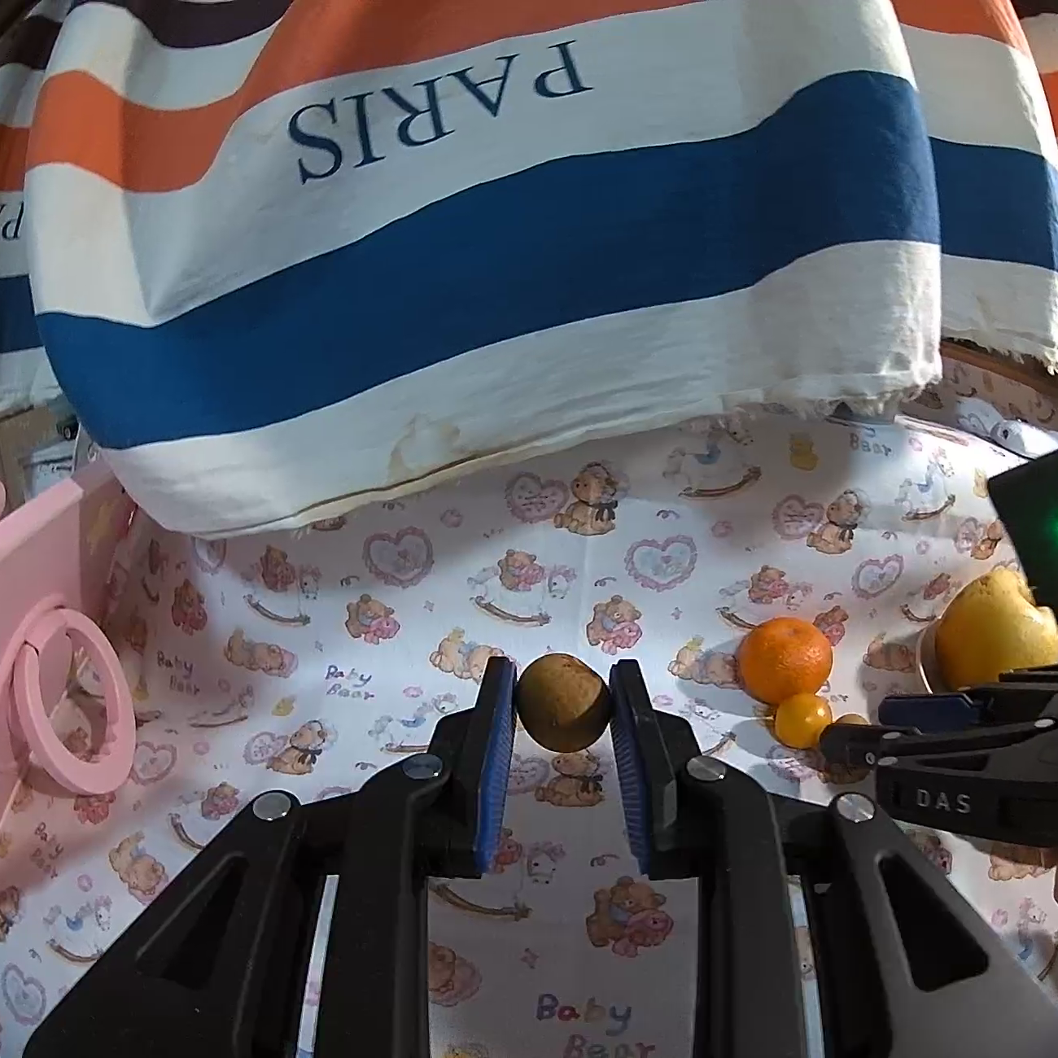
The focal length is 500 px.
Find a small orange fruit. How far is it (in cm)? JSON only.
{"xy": [783, 659], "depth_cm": 22.8}
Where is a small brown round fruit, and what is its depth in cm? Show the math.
Location: (566, 706)
Opposite edges: (522, 673), (601, 734)
Size in pixels = sqrt((601 - 522)^2 + (734 - 673)^2) = 100 px
Real size: about 2.3 cm
Distance from the camera = focal length * real size / size in pixels = 500 * 2.3 / 100 = 11.5 cm
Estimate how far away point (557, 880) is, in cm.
15.5
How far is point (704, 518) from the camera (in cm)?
23.8
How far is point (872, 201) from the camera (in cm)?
10.2
